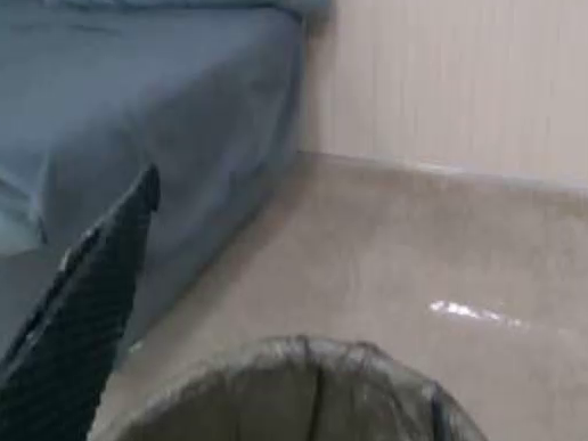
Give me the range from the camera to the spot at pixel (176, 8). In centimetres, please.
About 120.4 centimetres.
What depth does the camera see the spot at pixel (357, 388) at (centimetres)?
Roughly 39.8 centimetres from the viewpoint.
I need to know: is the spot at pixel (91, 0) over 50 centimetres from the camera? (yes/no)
Yes.
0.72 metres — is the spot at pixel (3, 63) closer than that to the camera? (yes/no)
No.
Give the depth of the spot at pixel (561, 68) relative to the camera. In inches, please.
About 44.4 inches.
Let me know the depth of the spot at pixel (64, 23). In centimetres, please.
Its depth is about 114.4 centimetres.
